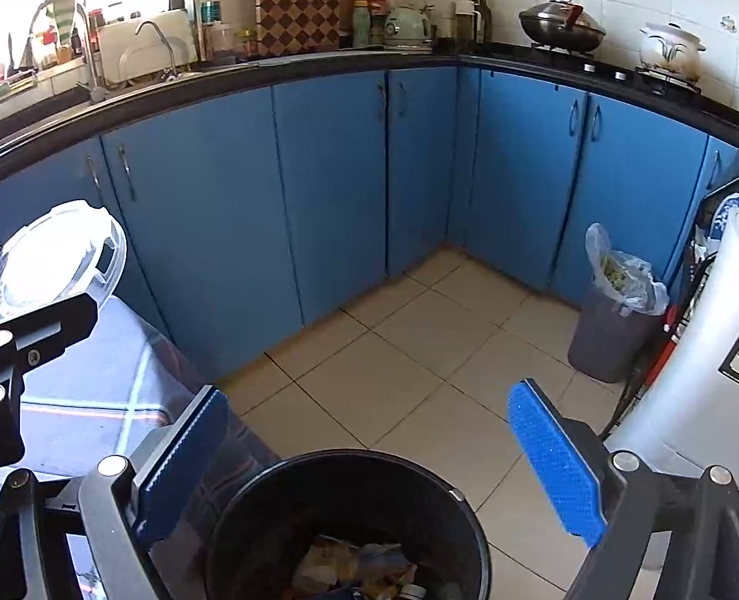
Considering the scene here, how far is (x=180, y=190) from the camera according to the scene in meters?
0.666

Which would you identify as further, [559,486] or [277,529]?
[277,529]

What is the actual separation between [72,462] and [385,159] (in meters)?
1.033

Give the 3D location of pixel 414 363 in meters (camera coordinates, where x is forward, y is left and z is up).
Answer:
(1.085, -0.128, -0.183)

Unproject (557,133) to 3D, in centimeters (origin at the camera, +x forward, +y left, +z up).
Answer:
(95.2, -56.1, 48.9)

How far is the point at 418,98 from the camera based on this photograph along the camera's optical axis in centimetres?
101.1

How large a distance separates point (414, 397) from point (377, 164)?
65.4 cm

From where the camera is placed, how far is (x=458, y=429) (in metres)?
0.907

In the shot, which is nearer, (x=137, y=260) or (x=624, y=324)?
(x=137, y=260)

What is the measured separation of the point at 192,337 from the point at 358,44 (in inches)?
49.77

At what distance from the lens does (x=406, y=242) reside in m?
1.314

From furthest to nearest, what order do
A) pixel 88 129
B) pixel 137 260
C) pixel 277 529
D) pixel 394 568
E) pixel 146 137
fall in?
pixel 137 260, pixel 146 137, pixel 88 129, pixel 394 568, pixel 277 529

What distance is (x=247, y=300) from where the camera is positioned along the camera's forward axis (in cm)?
92.8

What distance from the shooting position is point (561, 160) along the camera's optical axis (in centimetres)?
98.6

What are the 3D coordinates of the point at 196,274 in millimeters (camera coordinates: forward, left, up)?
(788, 387, 53)

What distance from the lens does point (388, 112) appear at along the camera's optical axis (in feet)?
3.155

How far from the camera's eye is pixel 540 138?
1.002 meters

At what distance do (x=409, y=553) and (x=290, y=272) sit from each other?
0.754 m

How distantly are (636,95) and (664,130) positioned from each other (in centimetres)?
12.1

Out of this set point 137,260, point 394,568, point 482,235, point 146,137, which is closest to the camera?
point 394,568

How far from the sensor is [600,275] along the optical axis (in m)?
0.863

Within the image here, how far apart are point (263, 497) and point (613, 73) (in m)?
1.363

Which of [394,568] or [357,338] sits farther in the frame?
[357,338]
